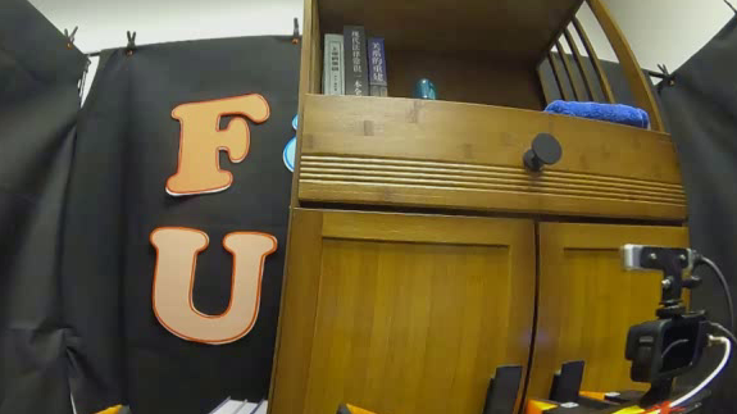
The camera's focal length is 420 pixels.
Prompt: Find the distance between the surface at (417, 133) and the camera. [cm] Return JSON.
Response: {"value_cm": 47.4}

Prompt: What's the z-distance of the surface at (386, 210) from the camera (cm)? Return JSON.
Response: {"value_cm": 45.0}

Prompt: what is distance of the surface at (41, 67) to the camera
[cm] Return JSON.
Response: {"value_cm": 72.1}

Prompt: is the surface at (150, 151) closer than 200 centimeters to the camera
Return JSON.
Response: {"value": true}

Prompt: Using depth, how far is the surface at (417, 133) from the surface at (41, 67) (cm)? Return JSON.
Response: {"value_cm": 92.9}

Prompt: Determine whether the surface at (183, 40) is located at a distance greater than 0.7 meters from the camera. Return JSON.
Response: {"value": true}

